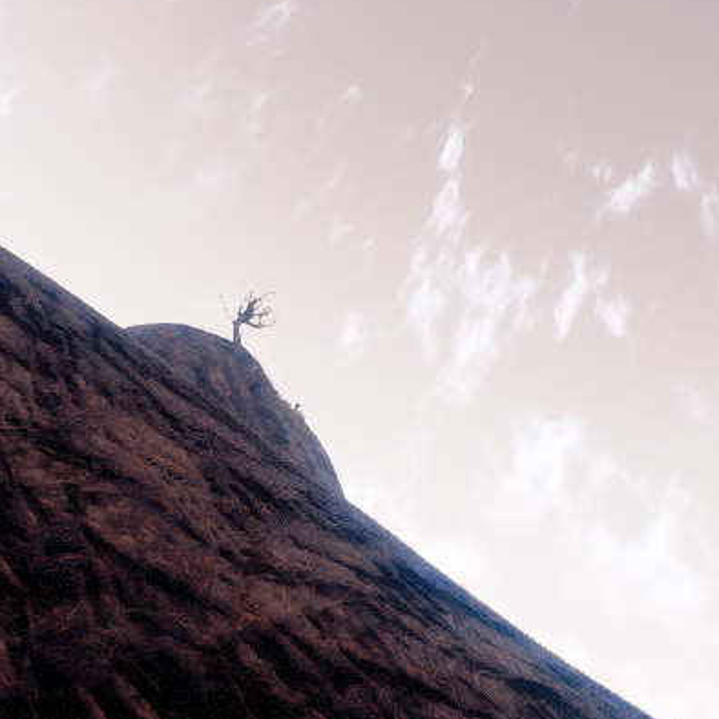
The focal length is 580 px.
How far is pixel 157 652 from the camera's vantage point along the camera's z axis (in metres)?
4.66

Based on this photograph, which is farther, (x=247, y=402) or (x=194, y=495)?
(x=247, y=402)

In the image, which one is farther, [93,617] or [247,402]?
[247,402]

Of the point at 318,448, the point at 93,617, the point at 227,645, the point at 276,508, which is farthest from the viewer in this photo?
the point at 318,448

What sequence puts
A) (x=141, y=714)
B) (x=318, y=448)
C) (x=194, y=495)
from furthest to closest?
(x=318, y=448) > (x=194, y=495) > (x=141, y=714)

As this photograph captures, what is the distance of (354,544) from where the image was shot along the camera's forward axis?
9.13 m

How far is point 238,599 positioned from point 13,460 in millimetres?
2845

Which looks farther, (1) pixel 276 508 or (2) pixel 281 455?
(2) pixel 281 455

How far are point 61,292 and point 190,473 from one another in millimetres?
6653

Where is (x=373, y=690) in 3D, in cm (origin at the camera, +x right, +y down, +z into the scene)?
(12, 333, 564)

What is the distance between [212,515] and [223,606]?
184 cm

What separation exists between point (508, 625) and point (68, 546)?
807 centimetres

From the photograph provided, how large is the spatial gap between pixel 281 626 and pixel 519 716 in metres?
2.99

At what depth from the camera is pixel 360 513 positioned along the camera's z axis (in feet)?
37.7

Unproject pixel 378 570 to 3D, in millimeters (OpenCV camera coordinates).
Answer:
(259, 3212, 8633)

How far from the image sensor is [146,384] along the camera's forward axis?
34.3 feet

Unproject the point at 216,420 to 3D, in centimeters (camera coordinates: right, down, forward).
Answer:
(-285, 125, 1123)

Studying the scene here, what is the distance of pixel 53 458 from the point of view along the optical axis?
650 centimetres

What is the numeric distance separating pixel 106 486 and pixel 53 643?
106 inches

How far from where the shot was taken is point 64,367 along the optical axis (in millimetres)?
8701

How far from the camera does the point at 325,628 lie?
633 centimetres

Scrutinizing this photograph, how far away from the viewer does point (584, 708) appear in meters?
7.92

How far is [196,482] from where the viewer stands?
8046 mm
